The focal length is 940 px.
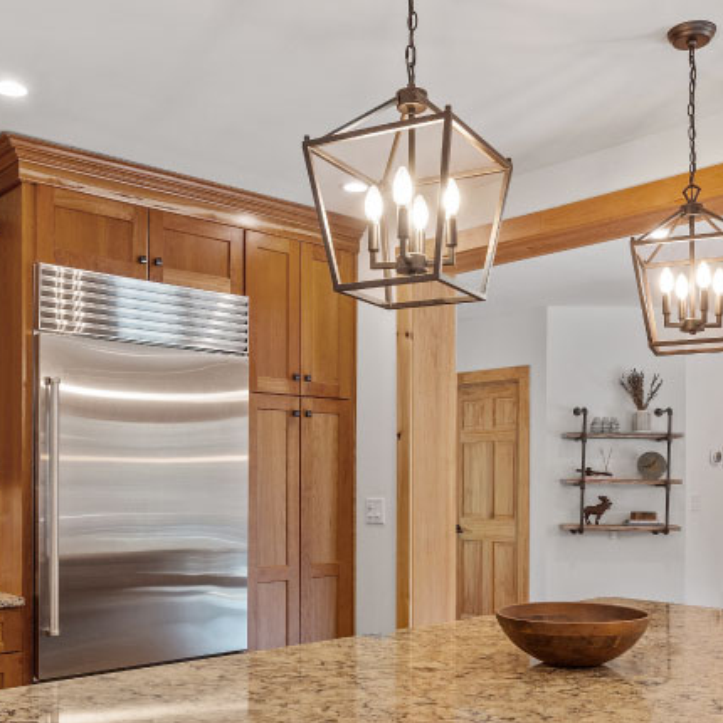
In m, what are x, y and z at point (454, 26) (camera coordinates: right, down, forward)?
(0.26, -0.92, 2.76)

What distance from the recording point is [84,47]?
2.92 meters

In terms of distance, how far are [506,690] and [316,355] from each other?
272 cm

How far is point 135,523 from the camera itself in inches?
143

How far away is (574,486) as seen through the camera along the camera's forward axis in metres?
6.68

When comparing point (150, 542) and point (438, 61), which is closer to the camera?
point (438, 61)

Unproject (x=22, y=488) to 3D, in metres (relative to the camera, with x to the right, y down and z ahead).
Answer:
(-1.25, 0.47, 3.48)

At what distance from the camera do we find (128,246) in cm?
385

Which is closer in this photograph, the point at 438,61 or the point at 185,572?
the point at 438,61

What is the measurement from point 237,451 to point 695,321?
2074 mm

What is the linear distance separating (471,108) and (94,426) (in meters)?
1.77

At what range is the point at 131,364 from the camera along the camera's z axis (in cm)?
371

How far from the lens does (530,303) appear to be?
6.83 m

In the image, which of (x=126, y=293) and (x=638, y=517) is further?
(x=638, y=517)

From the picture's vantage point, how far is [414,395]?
15.6 ft

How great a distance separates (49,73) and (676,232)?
1.99 meters

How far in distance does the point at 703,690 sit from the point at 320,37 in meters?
2.04

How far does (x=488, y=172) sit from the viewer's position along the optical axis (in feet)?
5.87

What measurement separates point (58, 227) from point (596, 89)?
200 centimetres

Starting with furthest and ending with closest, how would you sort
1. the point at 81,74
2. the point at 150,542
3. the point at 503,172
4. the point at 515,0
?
the point at 150,542 > the point at 81,74 > the point at 515,0 > the point at 503,172

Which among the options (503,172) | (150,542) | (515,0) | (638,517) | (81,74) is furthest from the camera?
(638,517)

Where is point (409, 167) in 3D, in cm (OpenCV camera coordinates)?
(8, -32, 164)

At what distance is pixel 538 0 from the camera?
2615 millimetres
